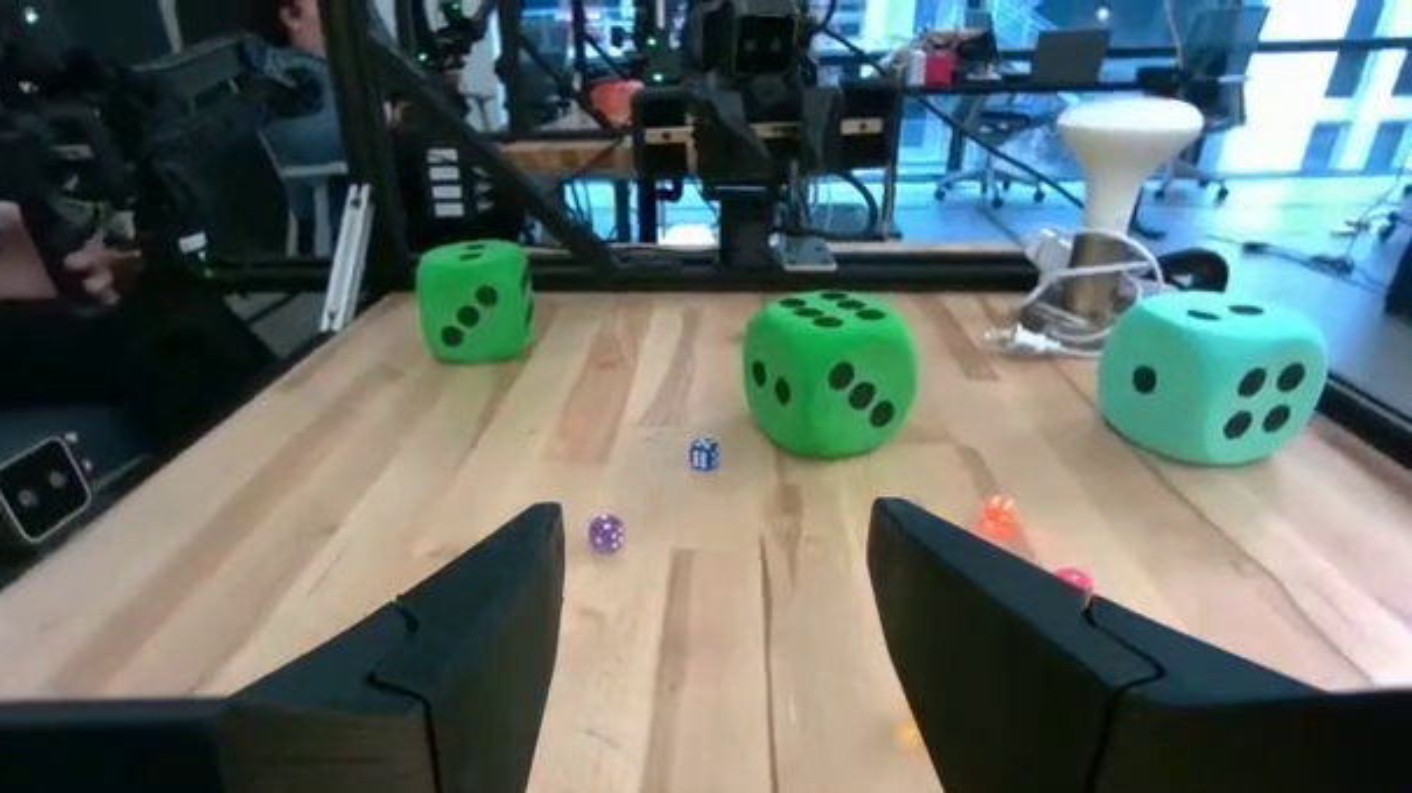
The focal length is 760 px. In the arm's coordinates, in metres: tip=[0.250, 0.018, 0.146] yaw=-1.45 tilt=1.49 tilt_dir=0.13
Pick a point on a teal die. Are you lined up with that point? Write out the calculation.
Teal die: at (1214, 376)
Where the gripper would land, going straight down: below the image
Error right in the image ≈ 0.277 m
Error up in the image ≈ 0.284 m
Image right, in the arm's axes = (cos(yaw), sin(yaw)) = (cos(-1.45), sin(-1.45)) = (0.121, -0.993)
Image up, in the arm's axes = (-sin(yaw), cos(yaw)) = (0.993, 0.121)
Move = error right × image right + error up × image up = 0.277 × (0.121, -0.993) + 0.284 × (0.993, 0.121) = (0.316, -0.241) m
Goal = tip + move = (0.250, 0.018) + (0.316, -0.241) = (0.566, -0.223) m
Length of the move = √(0.316² + (-0.241)²) = 0.397 m
Lined up (within 0.02 m)? 0.397 ≥ 0.02, so no
